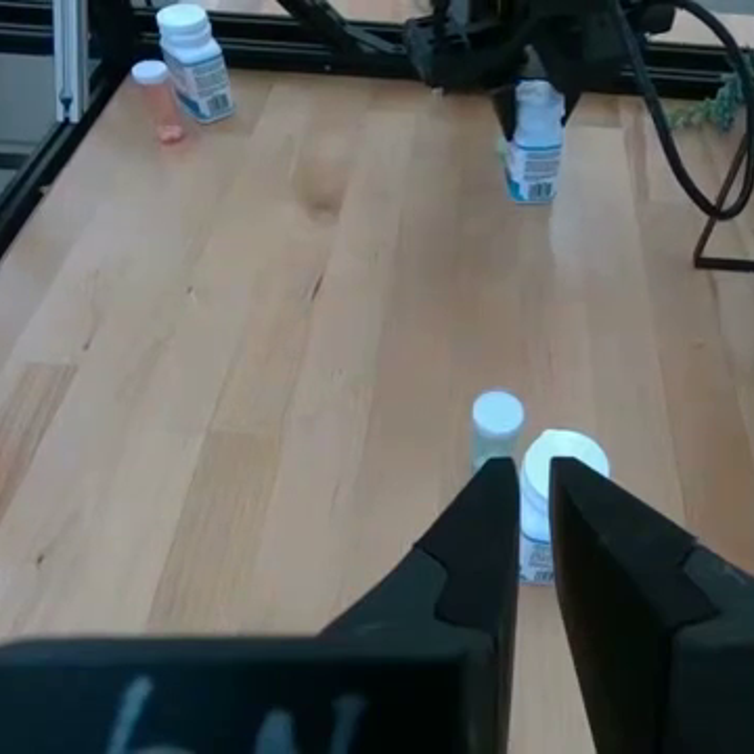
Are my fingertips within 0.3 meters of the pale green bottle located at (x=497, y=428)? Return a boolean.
true
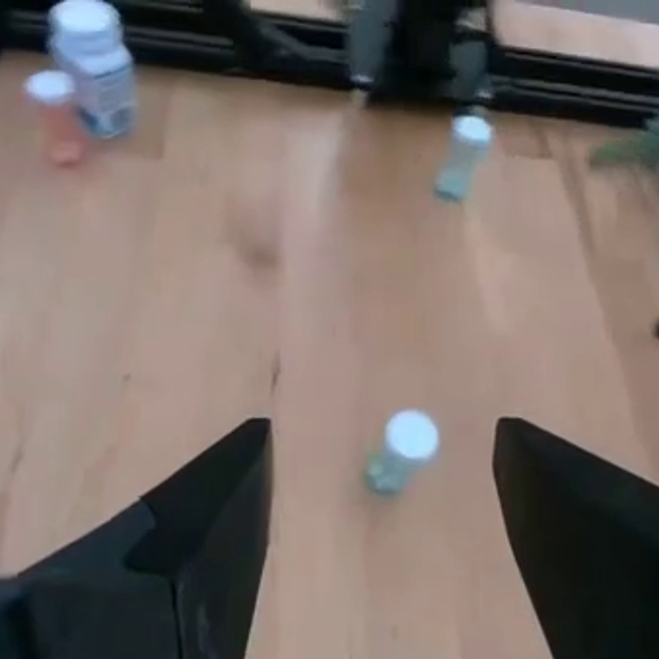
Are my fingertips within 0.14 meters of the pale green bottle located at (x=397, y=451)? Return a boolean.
false
